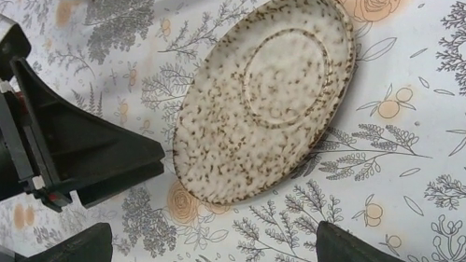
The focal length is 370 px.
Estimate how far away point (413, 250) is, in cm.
20.2
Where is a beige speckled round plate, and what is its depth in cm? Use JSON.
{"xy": [267, 90], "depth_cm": 26.2}
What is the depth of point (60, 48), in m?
0.473
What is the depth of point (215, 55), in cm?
28.6
